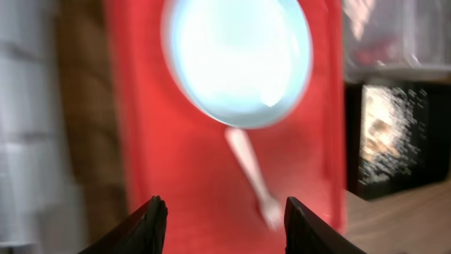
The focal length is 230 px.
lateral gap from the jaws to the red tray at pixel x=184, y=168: Left: 5 cm
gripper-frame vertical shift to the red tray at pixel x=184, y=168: Down: 8 cm
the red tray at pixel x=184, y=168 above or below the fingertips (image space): Above
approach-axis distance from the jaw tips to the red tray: 14 cm
